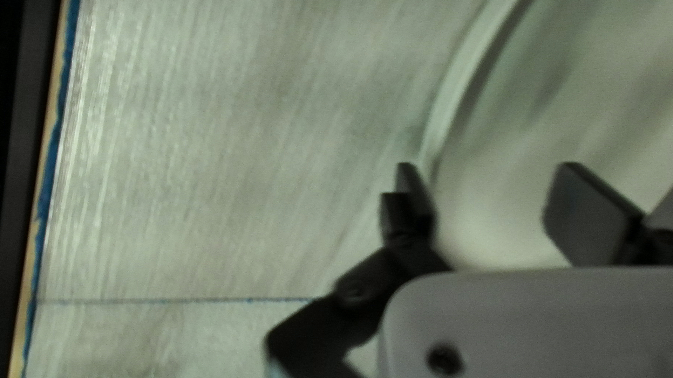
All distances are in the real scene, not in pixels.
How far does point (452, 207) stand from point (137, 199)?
0.167 m

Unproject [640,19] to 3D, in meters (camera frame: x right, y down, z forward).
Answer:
(0.178, -0.096, 0.216)

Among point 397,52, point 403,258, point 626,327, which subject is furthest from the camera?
point 397,52

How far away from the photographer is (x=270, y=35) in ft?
0.451

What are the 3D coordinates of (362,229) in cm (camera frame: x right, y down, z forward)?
(1.7, 2.4, 20.6)

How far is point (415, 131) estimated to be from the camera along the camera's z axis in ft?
0.618

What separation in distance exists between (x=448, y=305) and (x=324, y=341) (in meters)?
0.034

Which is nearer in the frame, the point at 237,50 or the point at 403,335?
the point at 403,335

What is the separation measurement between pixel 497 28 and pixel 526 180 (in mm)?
109

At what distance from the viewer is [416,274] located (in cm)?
10.0

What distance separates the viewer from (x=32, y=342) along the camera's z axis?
15.6cm

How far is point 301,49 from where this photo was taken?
0.145 m

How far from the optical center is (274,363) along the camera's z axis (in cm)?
9.1

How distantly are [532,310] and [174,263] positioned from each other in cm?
14.3

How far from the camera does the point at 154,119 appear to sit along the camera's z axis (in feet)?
0.441

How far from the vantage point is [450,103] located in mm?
186

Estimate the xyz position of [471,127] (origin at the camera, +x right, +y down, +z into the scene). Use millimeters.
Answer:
(74, -31, 200)

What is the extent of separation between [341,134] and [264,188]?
4.2 cm

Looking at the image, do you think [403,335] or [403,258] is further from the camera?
[403,258]

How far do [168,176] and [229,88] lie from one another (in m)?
0.042

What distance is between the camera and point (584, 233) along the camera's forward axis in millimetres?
133

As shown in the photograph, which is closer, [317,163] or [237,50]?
[237,50]

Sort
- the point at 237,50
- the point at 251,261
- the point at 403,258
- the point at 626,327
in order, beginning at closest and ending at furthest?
1. the point at 626,327
2. the point at 403,258
3. the point at 237,50
4. the point at 251,261
